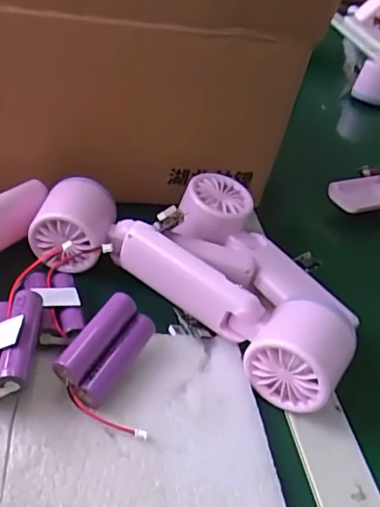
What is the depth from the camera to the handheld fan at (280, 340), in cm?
36.6
